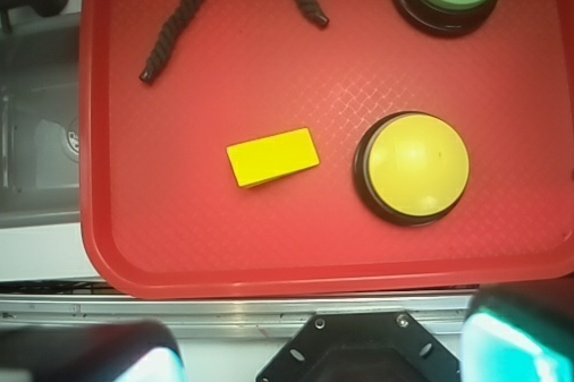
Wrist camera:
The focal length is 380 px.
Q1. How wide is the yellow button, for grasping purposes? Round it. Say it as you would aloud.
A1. Seven centimetres

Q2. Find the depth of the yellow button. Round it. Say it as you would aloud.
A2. Twenty-six centimetres

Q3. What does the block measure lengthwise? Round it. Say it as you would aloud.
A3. Six centimetres

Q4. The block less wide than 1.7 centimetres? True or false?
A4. False

